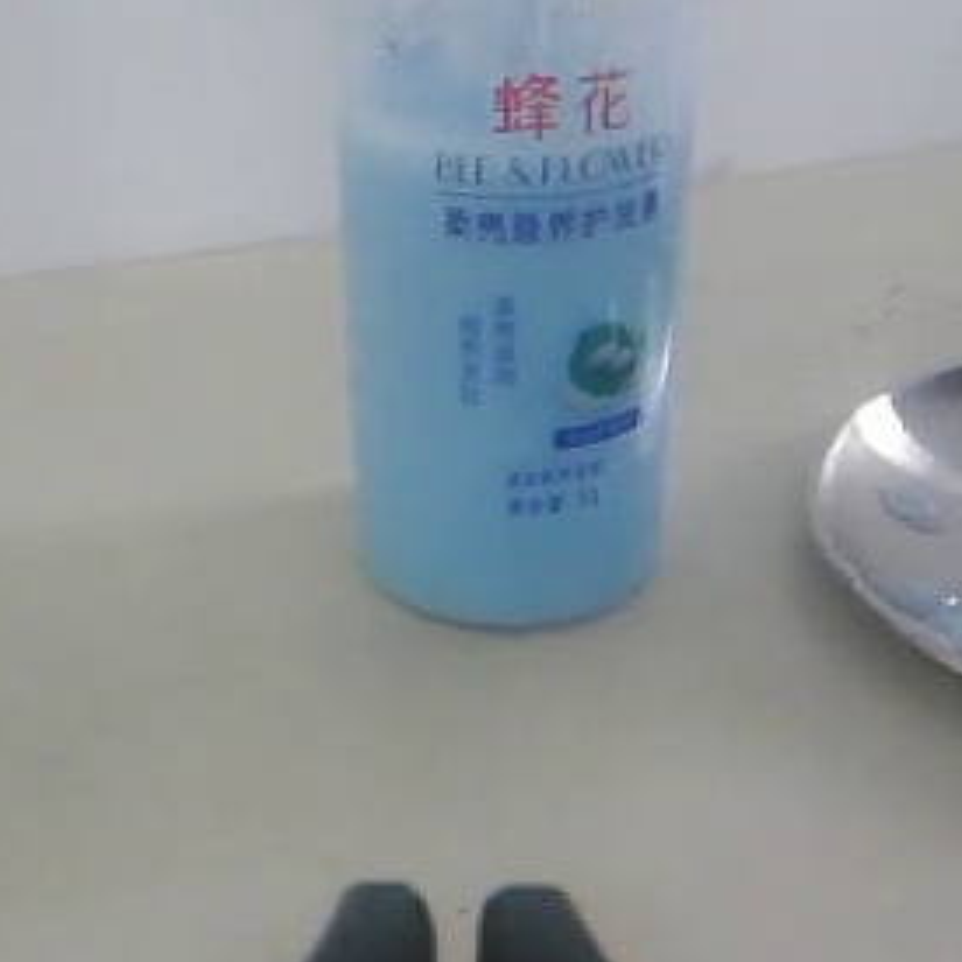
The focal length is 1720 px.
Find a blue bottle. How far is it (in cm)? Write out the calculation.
Position in the image: (515, 309)
Opposite edges: (343, 235), (682, 241)
Span in the image = √((682 − 343)² + (241 − 235)²) = 339 px
True span ≈ 8.1 cm
Distance from the camera = focal length × true span ÷ span in the image = 1720 × 8.1 ÷ 339 = 41.1 cm
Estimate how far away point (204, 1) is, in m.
0.610
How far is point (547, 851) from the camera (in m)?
0.388
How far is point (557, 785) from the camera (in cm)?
40.7
